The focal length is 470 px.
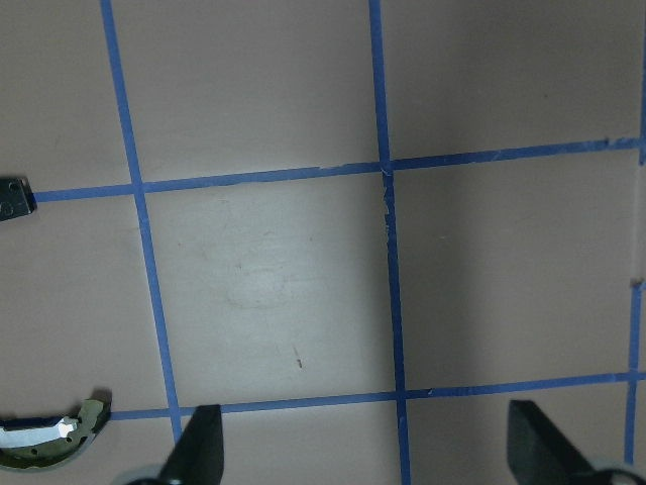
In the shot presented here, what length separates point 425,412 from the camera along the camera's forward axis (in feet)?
1.627

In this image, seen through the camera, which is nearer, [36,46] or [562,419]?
[36,46]

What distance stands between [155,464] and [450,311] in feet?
1.179

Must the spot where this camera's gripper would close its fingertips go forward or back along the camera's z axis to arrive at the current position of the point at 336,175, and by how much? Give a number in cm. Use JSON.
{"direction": "forward", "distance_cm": 28.6}

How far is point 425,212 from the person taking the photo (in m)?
0.452

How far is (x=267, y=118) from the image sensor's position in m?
0.437

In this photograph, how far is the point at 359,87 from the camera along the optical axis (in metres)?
0.430

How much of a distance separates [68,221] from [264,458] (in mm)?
320

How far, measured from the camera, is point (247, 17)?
1.374ft

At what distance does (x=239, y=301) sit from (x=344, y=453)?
20.2cm

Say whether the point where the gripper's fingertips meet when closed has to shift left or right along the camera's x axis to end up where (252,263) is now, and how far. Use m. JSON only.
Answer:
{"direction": "left", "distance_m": 0.085}

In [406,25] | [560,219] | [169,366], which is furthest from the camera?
[169,366]

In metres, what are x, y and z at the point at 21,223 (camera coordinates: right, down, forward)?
(-0.300, -0.020, 0.460)

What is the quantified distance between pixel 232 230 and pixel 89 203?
141 millimetres

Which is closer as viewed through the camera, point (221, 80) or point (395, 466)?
point (221, 80)

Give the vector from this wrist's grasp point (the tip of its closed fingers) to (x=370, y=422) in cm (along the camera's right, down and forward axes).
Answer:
(3.6, 13.3, 33.9)

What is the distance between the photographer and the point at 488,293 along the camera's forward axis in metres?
0.468

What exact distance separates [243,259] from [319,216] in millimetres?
86

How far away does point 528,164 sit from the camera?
0.442 metres

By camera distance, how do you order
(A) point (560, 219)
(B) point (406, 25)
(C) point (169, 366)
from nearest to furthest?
(B) point (406, 25), (A) point (560, 219), (C) point (169, 366)

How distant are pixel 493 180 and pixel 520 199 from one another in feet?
0.108

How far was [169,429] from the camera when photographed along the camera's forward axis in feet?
1.653

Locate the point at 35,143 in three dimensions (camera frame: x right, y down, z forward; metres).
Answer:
(-0.276, -0.096, 0.444)

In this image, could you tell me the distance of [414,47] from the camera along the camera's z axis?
422mm

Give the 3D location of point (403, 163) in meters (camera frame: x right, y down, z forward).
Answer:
(0.073, -0.077, 0.443)

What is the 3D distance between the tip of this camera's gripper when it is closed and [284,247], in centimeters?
31.1

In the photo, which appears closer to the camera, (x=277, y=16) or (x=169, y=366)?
(x=277, y=16)
